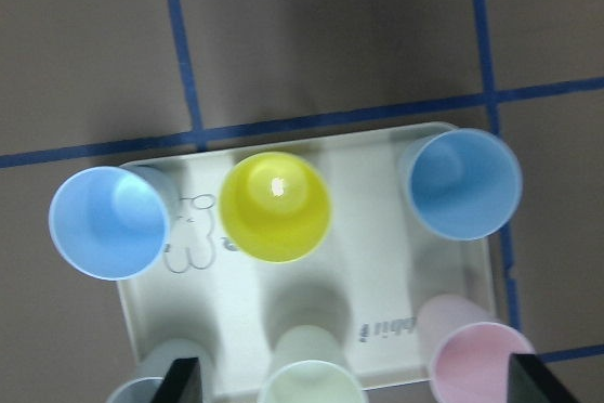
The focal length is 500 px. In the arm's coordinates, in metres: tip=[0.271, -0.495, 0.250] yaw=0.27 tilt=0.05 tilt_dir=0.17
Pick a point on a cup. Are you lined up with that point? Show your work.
Cup: at (459, 176)
Spot straight below the gripper: (321, 242)
Gap right in the image ≈ 0.112 m
Gap up in the image ≈ 0.036 m
Image right, in the arm's axes = (cos(yaw), sin(yaw)) = (cos(0.27), sin(0.27)) = (0.964, 0.267)
Image up, in the arm's axes = (-sin(yaw), cos(yaw)) = (-0.267, 0.964)
Move = gap right · image right + gap up · image up = 0.112 · (0.964, 0.267) + 0.036 · (-0.267, 0.964) = (0.098, 0.065) m
New position = tip + move = (0.271, -0.495) + (0.098, 0.065) = (0.369, -0.430) m
Length of the move = √(0.098² + 0.065²) = 0.118 m
Lined up (within 0.02 m)? 0.118 ≥ 0.02, so no
